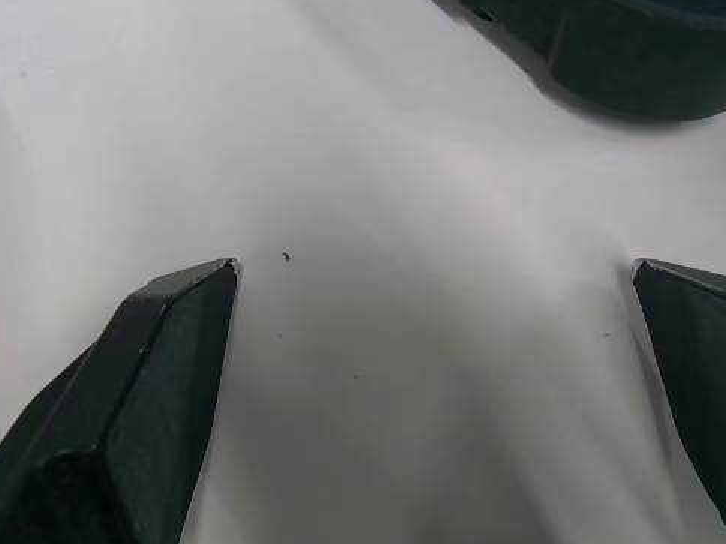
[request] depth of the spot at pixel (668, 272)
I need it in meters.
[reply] 0.09 m.
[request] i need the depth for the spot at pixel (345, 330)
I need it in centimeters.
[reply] 10 cm.
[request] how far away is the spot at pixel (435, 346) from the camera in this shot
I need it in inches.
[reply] 4 in.
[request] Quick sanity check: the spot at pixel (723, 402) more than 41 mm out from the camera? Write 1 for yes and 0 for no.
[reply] 1
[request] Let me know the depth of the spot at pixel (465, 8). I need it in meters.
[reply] 0.14 m.
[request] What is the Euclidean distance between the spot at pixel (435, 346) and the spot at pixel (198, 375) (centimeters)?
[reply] 4 cm.
